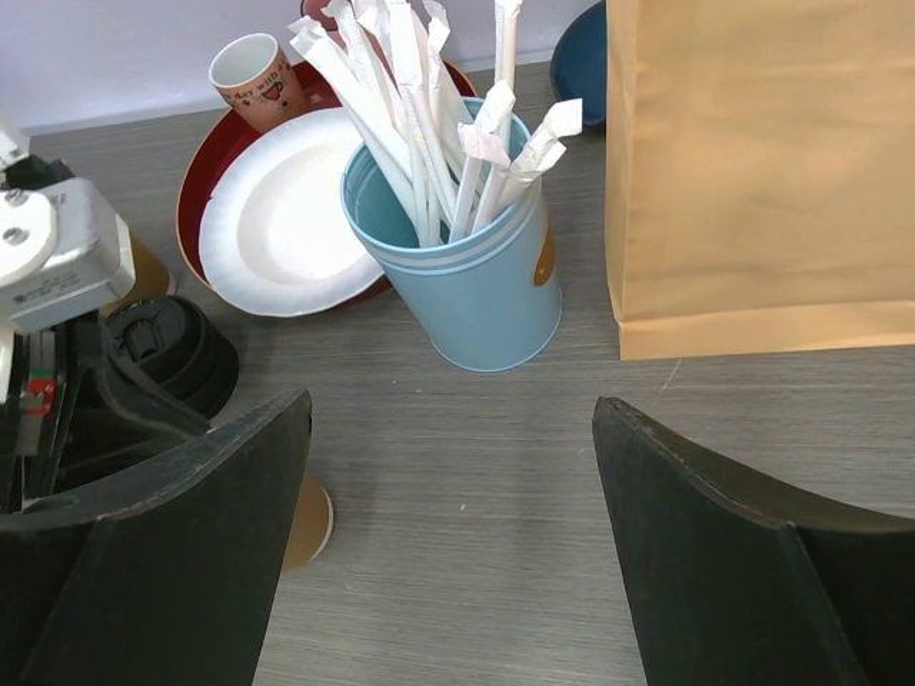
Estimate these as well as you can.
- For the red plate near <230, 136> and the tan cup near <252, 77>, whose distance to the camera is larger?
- the red plate
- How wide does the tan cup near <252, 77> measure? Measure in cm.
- 6.4 cm
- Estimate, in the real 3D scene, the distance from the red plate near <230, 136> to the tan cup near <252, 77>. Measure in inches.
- 4.7 in
